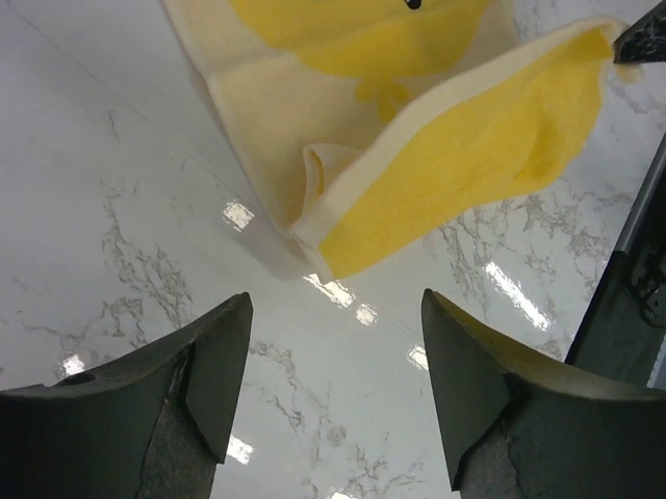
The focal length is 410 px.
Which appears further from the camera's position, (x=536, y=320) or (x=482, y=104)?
(x=536, y=320)

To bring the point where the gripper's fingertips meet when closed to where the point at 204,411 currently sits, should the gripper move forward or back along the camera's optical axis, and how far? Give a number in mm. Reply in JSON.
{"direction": "back", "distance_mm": 49}

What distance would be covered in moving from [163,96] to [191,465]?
0.18m

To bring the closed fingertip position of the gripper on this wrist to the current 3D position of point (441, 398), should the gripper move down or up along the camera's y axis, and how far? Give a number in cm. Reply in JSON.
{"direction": "down", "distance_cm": 2.7}

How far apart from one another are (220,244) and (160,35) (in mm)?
108

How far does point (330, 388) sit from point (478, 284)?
13.7 centimetres

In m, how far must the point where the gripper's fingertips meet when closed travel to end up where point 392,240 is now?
0.09

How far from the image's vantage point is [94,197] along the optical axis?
0.619 feet

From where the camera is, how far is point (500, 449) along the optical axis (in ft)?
0.26

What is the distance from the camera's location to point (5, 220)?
0.570 feet

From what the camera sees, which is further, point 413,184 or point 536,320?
point 536,320

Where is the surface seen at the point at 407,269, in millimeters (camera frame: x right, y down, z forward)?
(46, 12, 273)

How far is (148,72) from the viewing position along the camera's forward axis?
19.9cm

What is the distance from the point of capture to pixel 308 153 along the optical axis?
0.22 m

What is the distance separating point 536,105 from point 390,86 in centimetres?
9.4

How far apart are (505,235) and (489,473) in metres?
0.26

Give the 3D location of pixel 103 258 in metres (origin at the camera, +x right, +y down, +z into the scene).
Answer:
(-0.111, 0.003, 0.191)

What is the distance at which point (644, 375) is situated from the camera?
15.96 inches

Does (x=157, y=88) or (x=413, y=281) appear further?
(x=413, y=281)

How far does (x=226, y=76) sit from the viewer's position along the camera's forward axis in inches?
8.53

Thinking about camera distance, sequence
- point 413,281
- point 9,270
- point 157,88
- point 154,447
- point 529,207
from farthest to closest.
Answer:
point 529,207, point 413,281, point 157,88, point 9,270, point 154,447

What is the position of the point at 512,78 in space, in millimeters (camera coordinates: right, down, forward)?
(98, -97, 228)

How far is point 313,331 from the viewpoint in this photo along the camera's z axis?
0.24 m

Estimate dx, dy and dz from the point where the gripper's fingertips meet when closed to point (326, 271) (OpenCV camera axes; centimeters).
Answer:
(-0.5, -0.8, 6.8)

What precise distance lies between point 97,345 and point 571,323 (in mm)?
363

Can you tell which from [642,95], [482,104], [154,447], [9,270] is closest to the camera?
[154,447]

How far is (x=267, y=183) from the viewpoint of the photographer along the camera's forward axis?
227 millimetres
